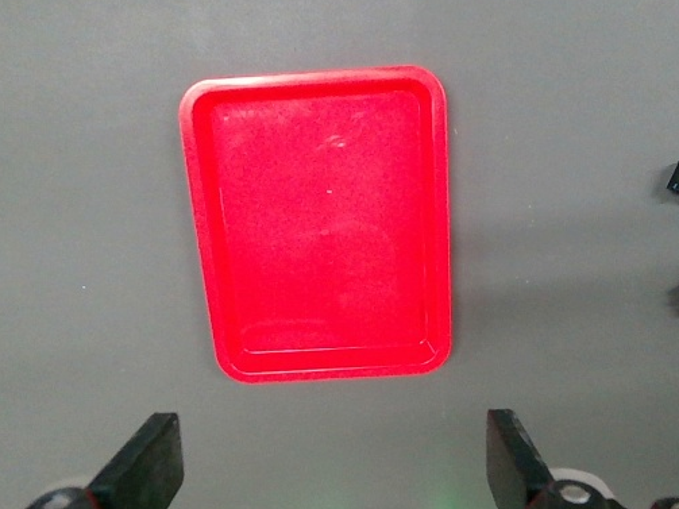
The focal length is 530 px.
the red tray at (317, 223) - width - 27 cm
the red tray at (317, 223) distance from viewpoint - 57 cm
